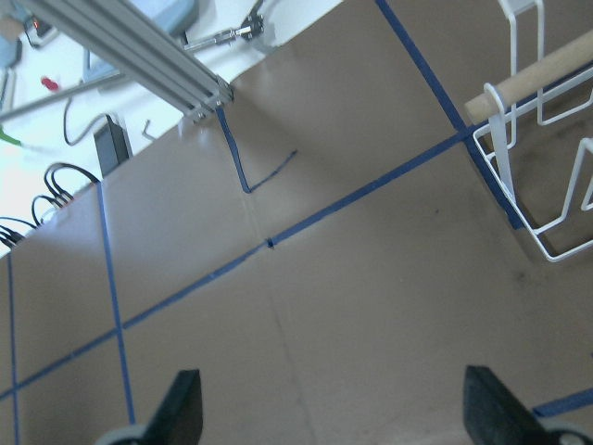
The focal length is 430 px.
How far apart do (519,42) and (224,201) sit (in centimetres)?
36.2

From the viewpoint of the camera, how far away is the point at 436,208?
1.346ft

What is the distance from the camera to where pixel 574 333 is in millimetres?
334

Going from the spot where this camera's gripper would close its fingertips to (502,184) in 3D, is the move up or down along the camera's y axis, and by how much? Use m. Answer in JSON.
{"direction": "up", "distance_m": 0.091}

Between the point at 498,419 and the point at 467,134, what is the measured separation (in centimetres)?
34.2

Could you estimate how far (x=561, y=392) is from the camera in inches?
12.95

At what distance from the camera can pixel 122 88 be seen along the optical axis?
83.6 cm

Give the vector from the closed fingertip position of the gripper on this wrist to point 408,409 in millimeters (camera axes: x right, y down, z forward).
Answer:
(85, 107, 219)

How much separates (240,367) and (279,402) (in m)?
0.06

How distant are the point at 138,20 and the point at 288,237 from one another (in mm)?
275

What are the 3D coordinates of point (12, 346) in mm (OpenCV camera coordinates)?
(-458, 198, 685)

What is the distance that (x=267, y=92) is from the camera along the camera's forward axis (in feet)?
1.81

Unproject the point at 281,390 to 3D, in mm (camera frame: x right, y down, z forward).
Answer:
(-18, 172, 441)

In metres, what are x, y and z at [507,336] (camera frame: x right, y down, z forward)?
(0.173, 0.095, 0.356)

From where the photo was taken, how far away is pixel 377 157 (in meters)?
0.45

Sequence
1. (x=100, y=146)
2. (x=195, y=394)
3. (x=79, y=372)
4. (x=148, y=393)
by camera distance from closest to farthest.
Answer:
(x=195, y=394) → (x=148, y=393) → (x=79, y=372) → (x=100, y=146)

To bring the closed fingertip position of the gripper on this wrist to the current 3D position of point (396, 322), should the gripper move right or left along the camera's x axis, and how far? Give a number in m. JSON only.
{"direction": "right", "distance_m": 0.079}

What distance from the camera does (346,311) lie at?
1.405ft

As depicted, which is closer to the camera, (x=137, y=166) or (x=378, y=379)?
(x=378, y=379)

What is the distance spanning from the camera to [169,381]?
51.4 cm

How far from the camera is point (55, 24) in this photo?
1.350 feet

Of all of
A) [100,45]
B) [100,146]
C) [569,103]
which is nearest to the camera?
[569,103]

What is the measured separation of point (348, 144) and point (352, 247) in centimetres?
11.7

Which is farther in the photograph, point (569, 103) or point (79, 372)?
point (79, 372)

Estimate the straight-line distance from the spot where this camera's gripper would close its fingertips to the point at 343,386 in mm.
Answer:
272

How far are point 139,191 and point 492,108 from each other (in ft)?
1.70

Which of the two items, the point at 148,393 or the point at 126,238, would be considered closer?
the point at 148,393
